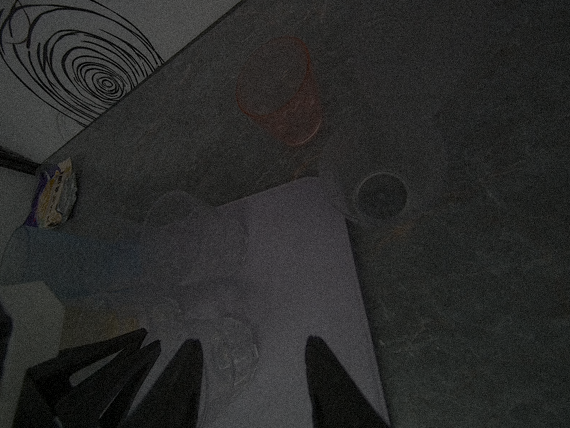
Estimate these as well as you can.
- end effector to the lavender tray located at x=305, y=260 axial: 13.4 centimeters
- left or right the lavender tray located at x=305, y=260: right
